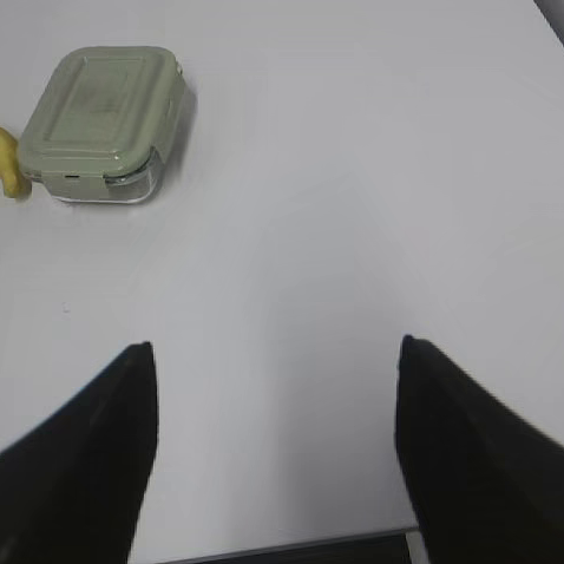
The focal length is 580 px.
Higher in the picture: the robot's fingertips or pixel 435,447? The robot's fingertips.
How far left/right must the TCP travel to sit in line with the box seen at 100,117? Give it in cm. Left by 12.1 cm.
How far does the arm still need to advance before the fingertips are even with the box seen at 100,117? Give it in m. 0.332 m.
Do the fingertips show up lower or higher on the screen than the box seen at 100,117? Lower.
